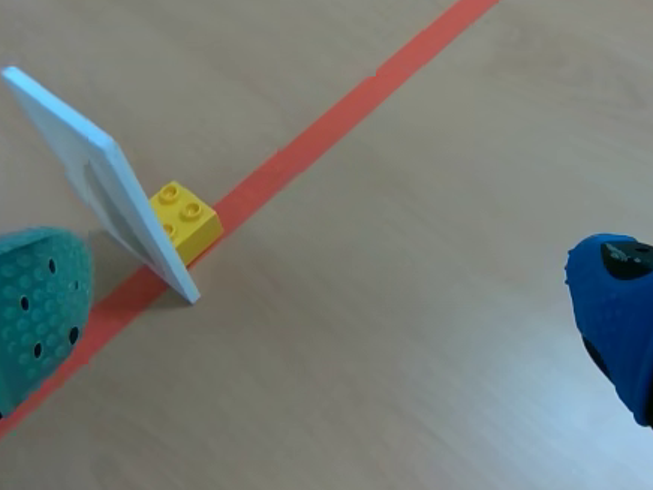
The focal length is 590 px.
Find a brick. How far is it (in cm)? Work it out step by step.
Location: (184, 219)
Edge pixels: (167, 185), (206, 247)
Apparent span = √((206 - 167)² + (247 - 185)²) = 73 px
Actual span ≈ 3.8 cm
Distance from the camera = focal length · actual span / apparent span = 590 · 3.8 / 73 = 30.7 cm
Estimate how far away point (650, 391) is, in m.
0.094
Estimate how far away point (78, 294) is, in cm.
11.0
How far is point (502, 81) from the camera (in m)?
0.363
